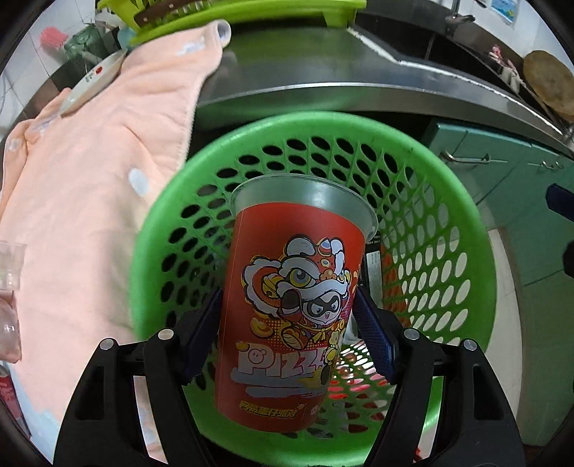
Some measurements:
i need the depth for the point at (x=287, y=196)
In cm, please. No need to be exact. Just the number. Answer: 10
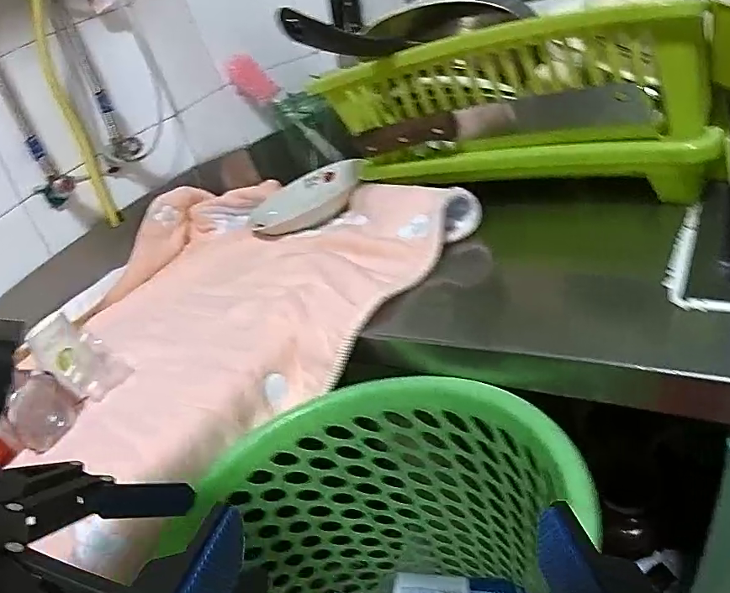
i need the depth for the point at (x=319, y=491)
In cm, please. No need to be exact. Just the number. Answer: 39
